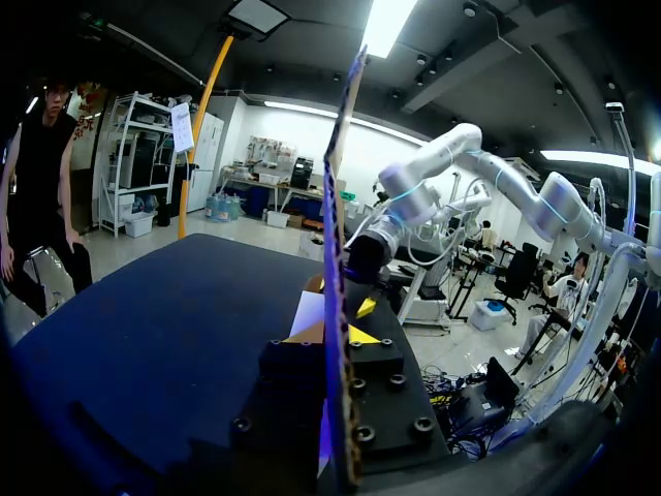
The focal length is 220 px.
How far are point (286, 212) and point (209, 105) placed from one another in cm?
319.1

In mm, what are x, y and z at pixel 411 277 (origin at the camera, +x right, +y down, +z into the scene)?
(808, 360, 2109)

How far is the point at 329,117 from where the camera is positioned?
4469mm

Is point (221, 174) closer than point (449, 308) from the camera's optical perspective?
No

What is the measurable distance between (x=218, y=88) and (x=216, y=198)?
9.053 feet

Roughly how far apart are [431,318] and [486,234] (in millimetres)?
3821

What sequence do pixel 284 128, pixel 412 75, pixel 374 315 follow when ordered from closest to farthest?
pixel 374 315
pixel 412 75
pixel 284 128

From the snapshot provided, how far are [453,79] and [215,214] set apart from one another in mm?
4332

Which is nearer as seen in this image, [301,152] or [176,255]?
[176,255]

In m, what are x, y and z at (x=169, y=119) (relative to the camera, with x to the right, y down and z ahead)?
(-2.614, -1.977, 2.355)

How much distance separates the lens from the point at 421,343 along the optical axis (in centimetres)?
158.0

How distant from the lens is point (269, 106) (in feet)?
14.24

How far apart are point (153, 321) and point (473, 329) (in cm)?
264.1

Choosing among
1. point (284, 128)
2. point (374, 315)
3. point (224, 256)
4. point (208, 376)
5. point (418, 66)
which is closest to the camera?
point (208, 376)

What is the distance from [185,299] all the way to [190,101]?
3.91 metres

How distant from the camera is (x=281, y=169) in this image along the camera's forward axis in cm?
468.0

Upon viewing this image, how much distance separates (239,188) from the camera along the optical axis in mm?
4299

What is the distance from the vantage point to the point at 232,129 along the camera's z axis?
4.03 meters

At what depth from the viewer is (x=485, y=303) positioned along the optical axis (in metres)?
2.06

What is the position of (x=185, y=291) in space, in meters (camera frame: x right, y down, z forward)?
(-0.305, 0.103, 0.370)

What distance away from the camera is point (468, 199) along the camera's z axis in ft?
4.18

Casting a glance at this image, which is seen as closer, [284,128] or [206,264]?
[206,264]

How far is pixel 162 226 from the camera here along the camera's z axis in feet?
8.32
